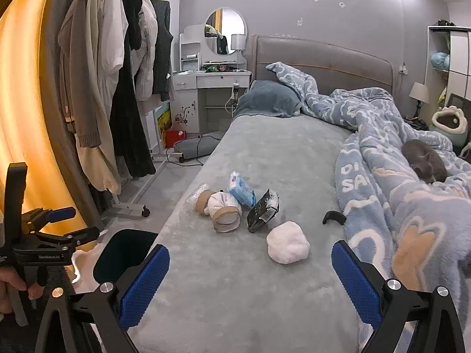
> 4.4 inches of clearance, enough for the white ball located at (287, 243)?
yes
> Which object has the greater depth, the blue blanket located at (420, 225) or the grey padded headboard located at (336, 67)?
grey padded headboard
> Estimate, in the real 3D scene, the distance from the grey padded headboard located at (336, 67) to the grey-blue pillow located at (266, 97). Report lengths in inches. No need to be exact. Just the number.
40
> The white ball located at (287, 243) is how far from the camera (inches)? No need to be exact. Just the number.
12
> Let me know the depth of the grey-blue pillow located at (266, 97). Report lengths in inches. No need to be exact. Just the number.
46
